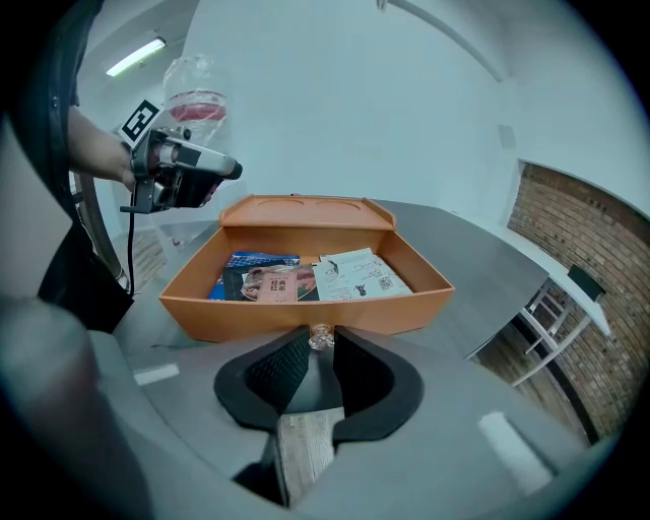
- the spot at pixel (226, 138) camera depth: 408 millimeters
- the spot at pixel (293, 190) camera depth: 718 millimeters
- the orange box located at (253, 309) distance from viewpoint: 101 millimeters
